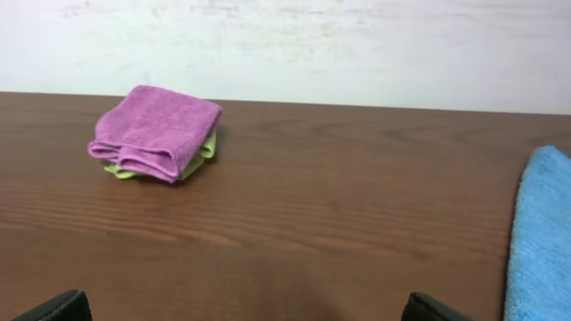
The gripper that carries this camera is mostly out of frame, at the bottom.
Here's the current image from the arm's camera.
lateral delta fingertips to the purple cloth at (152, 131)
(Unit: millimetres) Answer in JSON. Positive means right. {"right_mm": -106}
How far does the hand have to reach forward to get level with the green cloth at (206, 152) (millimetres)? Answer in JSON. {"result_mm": 326}
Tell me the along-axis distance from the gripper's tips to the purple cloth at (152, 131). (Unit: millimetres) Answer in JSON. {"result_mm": 316}
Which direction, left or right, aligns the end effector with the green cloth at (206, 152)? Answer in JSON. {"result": "left"}
